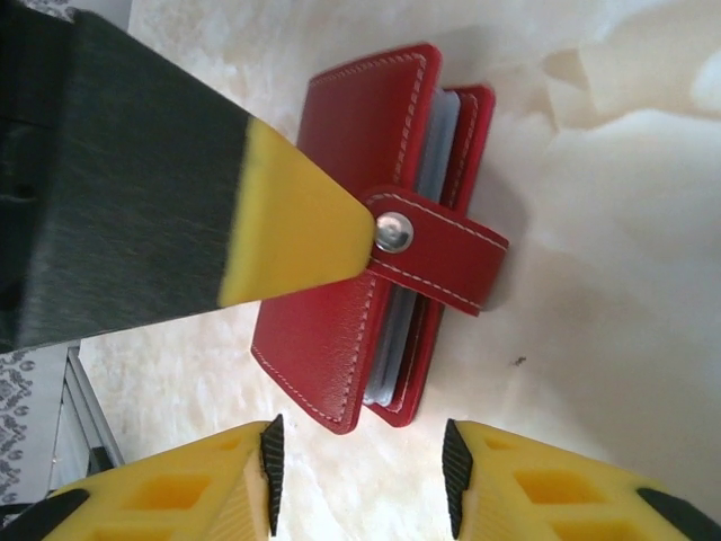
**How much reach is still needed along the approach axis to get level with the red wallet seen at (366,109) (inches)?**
About 2.5 inches along the axis.

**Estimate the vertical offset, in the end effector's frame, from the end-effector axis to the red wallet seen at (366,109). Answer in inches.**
It's 2.4 inches up in the gripper's frame.

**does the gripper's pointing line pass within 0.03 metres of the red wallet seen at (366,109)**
nope

